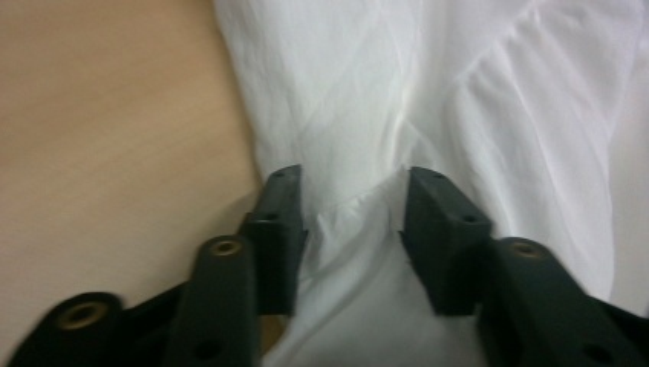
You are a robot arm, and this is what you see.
| point (366, 133) vs point (208, 83) farther | point (208, 83) |
| estimated 3D distance, the white cloth at (459, 92) to point (346, 205) (centimetres) | 7.4 |
| Euclidean distance point (360, 100) to point (208, 83) (centimetres) | 6.5 |
| lens-to-white cloth at (459, 92) distance (centimetres) | 13.4 |
